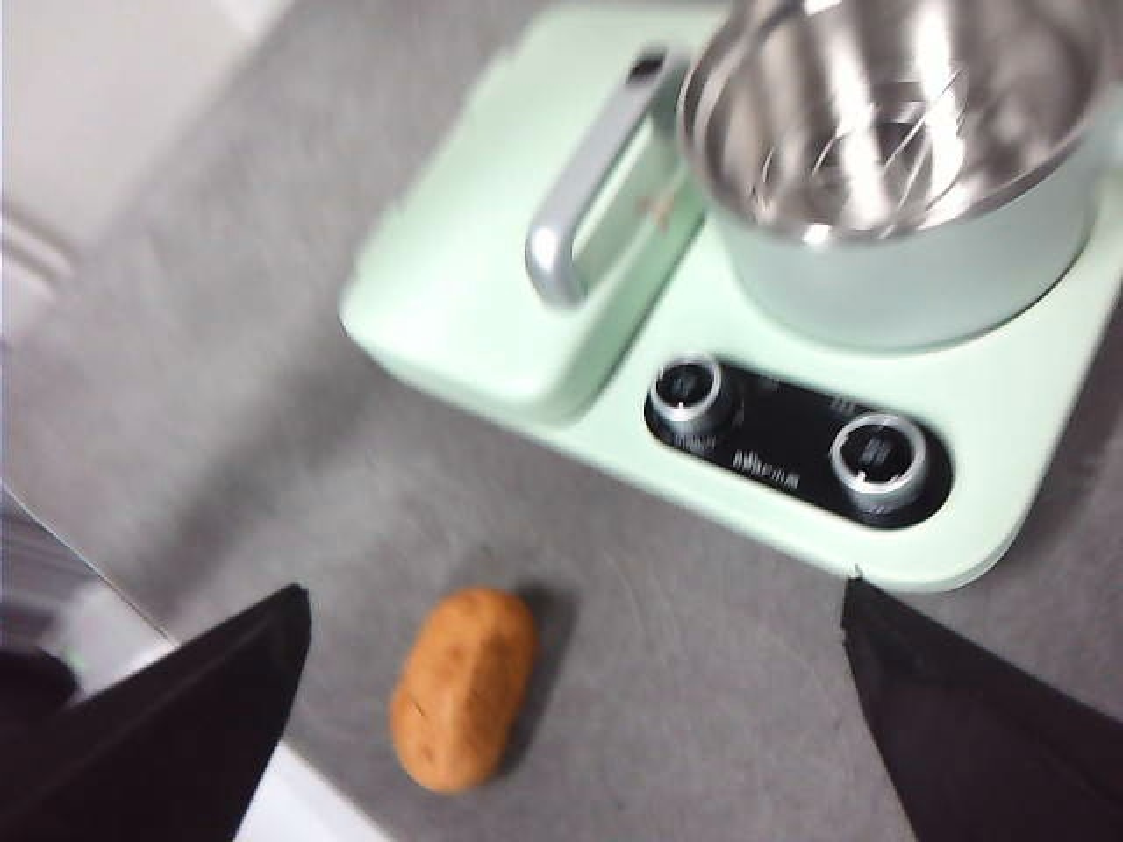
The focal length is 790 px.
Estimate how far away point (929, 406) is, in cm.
31.9
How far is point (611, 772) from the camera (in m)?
0.360
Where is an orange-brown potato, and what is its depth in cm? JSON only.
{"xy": [465, 674], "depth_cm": 35.7}
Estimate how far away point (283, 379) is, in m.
0.568
